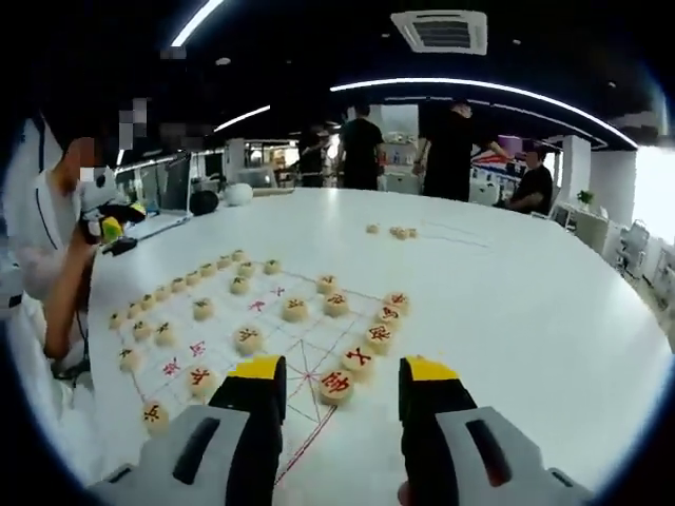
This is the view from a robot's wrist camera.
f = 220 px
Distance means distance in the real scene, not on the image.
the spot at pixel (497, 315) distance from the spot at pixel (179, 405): 32.1 cm
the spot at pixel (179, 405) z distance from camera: 11.1 cm
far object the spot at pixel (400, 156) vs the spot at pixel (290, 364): The spot at pixel (400, 156)
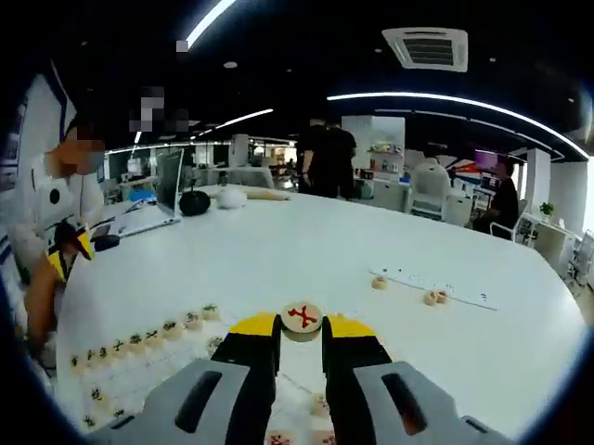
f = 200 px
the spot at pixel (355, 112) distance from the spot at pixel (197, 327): 545.7 cm
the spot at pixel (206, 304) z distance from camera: 25.4 cm
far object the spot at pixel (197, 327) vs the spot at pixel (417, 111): The spot at pixel (417, 111)
